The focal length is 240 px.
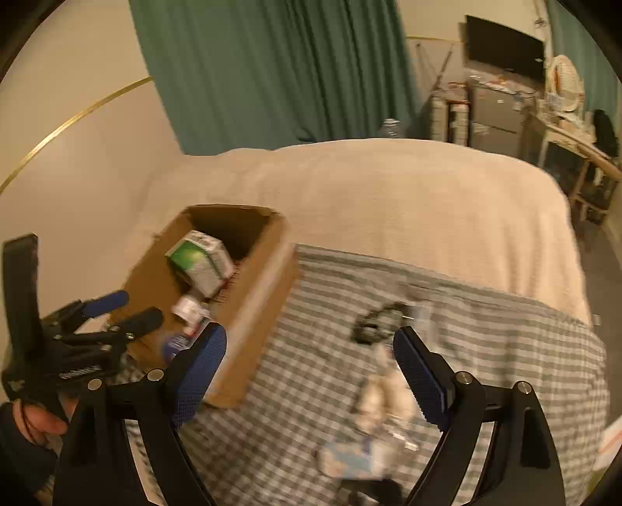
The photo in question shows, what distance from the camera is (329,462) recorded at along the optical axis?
0.219 meters

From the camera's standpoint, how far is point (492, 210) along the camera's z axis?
365 mm

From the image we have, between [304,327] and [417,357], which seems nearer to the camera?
[417,357]

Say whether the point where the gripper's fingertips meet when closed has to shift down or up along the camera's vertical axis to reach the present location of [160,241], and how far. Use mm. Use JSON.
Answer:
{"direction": "up", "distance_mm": 69}

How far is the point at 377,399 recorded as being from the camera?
0.263 metres

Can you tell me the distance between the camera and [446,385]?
0.066m

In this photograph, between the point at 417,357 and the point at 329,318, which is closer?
the point at 417,357

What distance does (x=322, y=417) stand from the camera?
26.5 cm

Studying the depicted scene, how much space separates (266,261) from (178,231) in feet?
0.656

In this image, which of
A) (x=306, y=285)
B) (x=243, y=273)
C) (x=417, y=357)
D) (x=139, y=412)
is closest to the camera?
(x=139, y=412)

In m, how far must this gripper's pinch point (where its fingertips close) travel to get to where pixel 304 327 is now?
0.239

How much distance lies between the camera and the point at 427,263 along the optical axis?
35.6 centimetres

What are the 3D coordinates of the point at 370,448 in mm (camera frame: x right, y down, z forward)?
(75, 238, 225)

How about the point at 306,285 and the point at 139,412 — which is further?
the point at 306,285

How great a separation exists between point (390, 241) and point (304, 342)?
0.213 meters

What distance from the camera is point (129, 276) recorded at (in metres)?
0.308

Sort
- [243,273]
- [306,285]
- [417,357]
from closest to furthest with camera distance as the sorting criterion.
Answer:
[417,357] → [243,273] → [306,285]

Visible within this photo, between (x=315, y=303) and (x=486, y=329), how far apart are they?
28.3cm

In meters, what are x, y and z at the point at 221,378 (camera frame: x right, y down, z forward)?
(-0.105, 0.139, 0.240)

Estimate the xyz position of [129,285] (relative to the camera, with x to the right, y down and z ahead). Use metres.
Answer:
(-0.298, 0.042, 0.306)

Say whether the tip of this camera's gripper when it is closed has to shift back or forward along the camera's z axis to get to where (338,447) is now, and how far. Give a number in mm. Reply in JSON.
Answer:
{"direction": "forward", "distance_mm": 105}

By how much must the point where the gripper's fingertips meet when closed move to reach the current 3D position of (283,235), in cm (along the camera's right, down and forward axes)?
(-4.1, -7.1, 20.7)

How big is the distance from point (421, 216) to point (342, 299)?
201mm

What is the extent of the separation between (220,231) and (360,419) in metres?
0.361

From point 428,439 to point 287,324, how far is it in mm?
276

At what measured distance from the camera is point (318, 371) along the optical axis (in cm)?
31.1

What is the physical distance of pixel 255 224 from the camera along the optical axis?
13.58 inches
